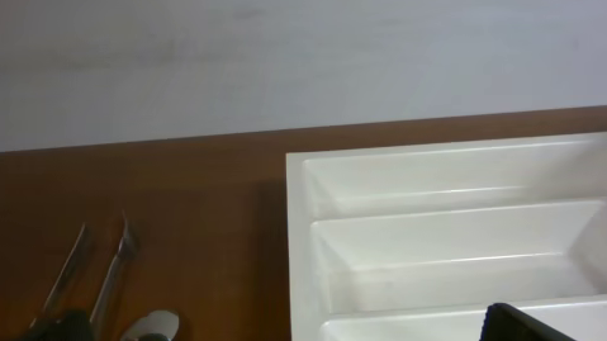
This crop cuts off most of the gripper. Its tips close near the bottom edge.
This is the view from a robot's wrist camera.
What's the left/right, up/down, in/out move that gets the jaws onto the spoon at pixel (150, 335) (mm)? Use signs: + is left and down and forward. (104, 164, 153)
